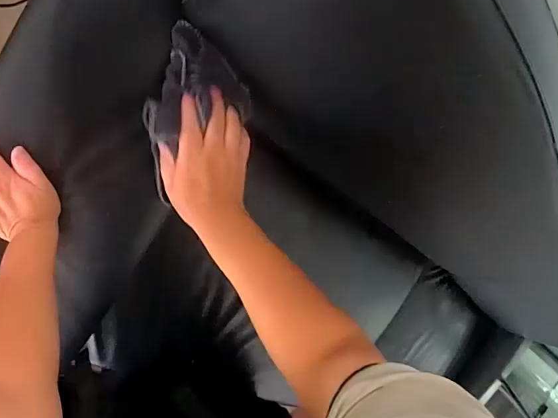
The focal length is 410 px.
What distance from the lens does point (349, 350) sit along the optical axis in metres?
0.363

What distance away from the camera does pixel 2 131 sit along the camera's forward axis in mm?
343

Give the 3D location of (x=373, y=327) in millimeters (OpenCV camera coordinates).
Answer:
(284, 326, 1112)

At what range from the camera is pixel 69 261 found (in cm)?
44.9

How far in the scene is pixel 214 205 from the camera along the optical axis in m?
0.424

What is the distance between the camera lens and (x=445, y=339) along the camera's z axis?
134.7 cm

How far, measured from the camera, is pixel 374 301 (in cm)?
107.3

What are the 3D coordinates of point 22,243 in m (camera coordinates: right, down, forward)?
(-0.252, 0.037, 0.348)

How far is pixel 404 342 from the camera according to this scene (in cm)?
121.7

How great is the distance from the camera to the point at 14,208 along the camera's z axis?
1.170ft

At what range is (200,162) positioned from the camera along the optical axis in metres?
0.416
